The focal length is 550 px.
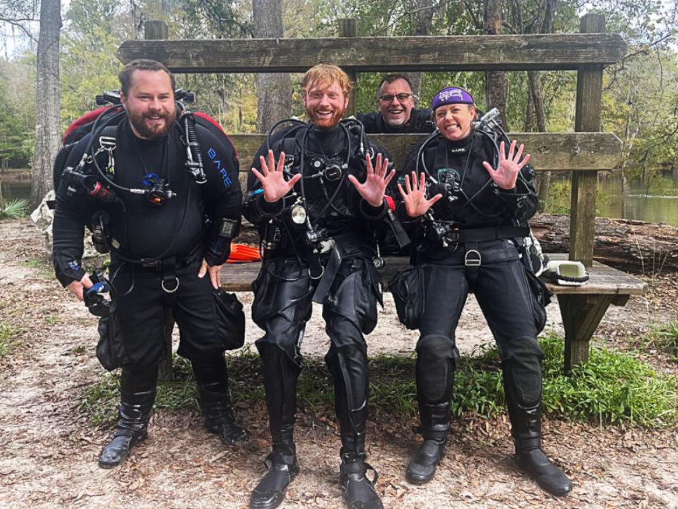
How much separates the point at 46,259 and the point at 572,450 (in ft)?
29.5

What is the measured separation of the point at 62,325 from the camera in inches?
248

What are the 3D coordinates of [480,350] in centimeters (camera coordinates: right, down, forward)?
(137, 92, 534)

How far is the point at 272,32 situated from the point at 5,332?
6.56 m

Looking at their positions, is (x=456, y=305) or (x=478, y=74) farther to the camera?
(x=478, y=74)

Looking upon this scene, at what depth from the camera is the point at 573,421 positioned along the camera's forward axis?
3.71 m

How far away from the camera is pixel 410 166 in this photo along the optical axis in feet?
11.7

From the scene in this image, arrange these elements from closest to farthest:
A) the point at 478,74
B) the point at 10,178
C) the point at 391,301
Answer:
1. the point at 391,301
2. the point at 478,74
3. the point at 10,178

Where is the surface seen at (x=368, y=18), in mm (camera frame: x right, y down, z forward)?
(672, -5253, 12365)

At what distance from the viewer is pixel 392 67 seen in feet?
13.5

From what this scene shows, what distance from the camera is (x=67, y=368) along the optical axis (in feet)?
16.3

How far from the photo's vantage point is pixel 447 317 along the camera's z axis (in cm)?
327

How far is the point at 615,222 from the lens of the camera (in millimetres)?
9168

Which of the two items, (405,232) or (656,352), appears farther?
(656,352)

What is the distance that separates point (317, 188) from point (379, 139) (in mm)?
922

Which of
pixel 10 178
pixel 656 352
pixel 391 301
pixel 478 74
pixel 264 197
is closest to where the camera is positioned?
pixel 264 197

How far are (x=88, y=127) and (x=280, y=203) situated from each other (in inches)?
51.8

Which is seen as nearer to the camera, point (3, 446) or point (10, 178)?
point (3, 446)

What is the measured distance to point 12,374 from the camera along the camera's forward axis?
487 centimetres

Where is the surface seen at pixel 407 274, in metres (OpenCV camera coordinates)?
(0.43, 0.13, 3.50)

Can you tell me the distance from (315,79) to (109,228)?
1.51 metres

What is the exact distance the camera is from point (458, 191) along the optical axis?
337 cm

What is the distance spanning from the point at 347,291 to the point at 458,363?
177 cm
